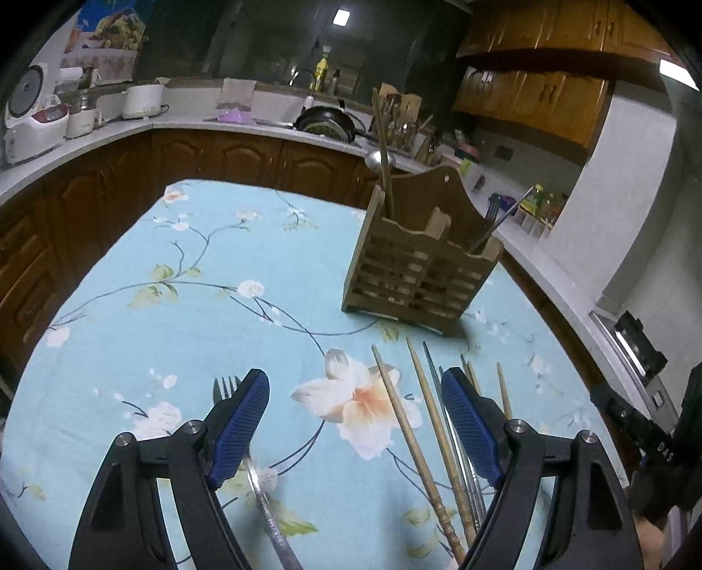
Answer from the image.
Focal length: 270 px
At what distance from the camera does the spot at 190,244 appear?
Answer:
Approx. 30.8 cm.
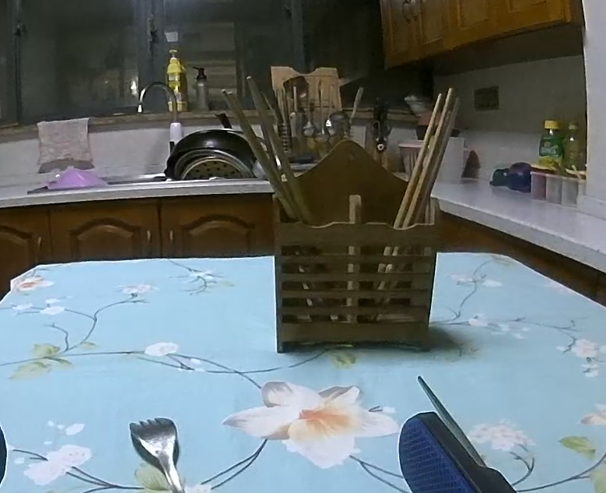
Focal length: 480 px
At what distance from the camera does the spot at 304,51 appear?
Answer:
Approx. 218.1 cm.
